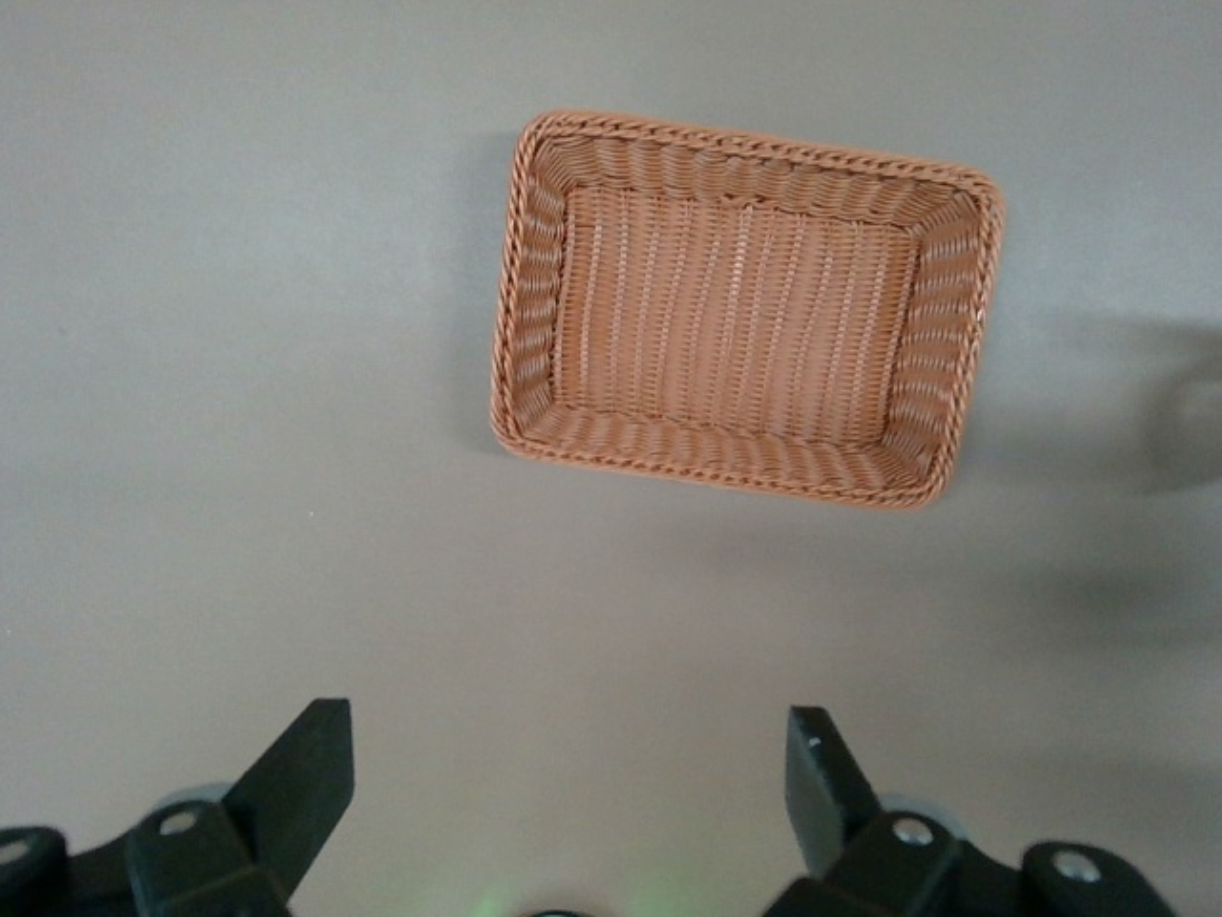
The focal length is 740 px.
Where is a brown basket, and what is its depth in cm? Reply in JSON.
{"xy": [736, 310], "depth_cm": 58.1}
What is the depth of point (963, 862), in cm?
10.1
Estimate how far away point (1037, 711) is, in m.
0.642
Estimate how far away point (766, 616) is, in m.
0.630
